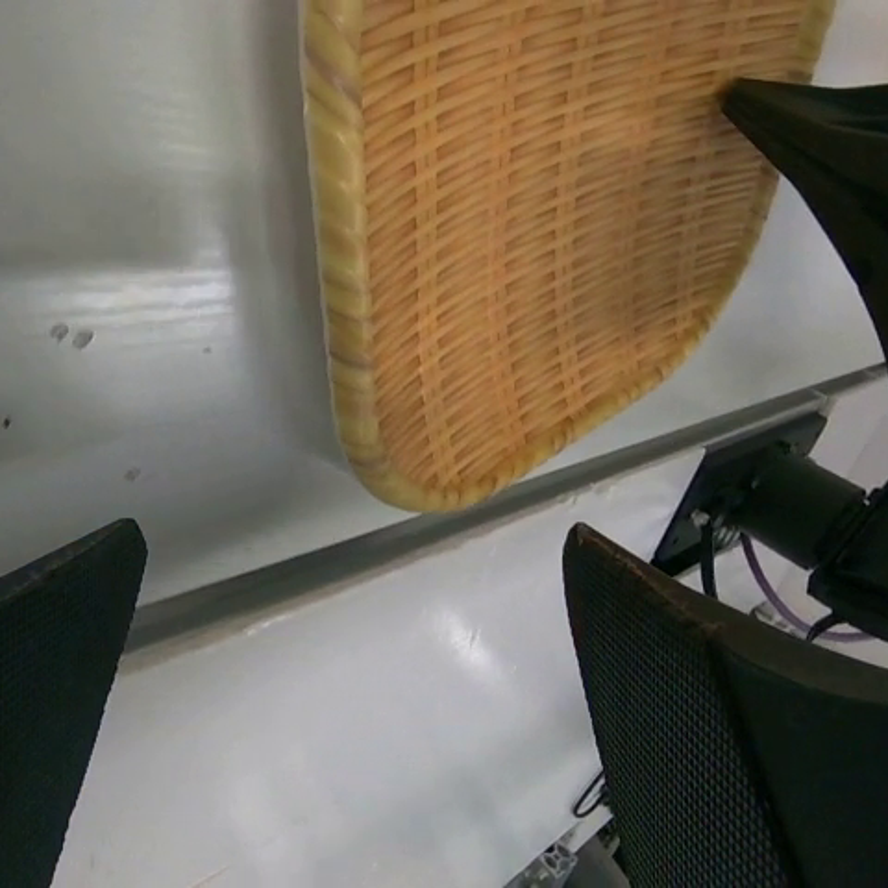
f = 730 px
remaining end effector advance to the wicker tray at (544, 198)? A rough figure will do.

11cm.

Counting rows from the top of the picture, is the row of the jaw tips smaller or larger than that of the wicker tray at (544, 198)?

Larger.

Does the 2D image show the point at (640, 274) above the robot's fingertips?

Yes.

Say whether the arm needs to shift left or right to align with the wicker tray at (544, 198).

Right.

